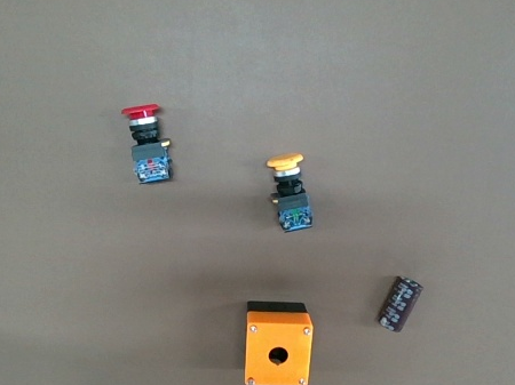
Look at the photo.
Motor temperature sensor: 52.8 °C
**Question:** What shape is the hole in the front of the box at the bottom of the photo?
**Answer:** Round

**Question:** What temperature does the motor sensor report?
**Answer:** The motor sensor reports 52.8 °C.

**Question:** Check the length of the dark cylinder near column 401, row 304. (Unit: m)
**Answer:** 0.064 m

**Question:** From this photo, how wide is the dark cylinder near column 401, row 304 (m)?
**Answer:** 0.033 m

**Question:** How far away does the dark cylinder near column 401, row 304 sit from the point where this was shot (m)?
**Answer:** 0.521 m

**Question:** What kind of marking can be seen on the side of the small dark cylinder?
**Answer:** It has pale printed markings on its dark side.

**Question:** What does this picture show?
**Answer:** Two push buttons, one with a red cap and one with a yellow-orange cap, lie on a plain grey-brown surface with a small dark cylinder and an orange and black box.

